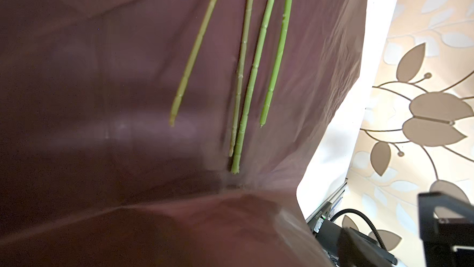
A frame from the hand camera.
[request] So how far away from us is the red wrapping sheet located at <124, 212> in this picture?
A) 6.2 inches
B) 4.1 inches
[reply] B
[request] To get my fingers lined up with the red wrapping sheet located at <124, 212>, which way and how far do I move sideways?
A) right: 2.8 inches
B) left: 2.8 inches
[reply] B
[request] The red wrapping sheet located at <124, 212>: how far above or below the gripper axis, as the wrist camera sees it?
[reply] Up: 0.1 inches
